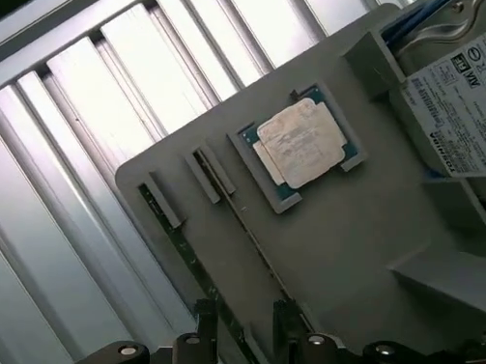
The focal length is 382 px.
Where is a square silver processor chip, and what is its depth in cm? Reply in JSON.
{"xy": [305, 145], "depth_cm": 22.2}
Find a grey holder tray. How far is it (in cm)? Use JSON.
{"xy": [351, 239], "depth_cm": 23.7}
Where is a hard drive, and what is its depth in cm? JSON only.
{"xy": [473, 103], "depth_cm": 16.7}
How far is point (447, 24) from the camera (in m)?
0.16
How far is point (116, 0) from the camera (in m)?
0.24
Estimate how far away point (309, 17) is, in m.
0.24
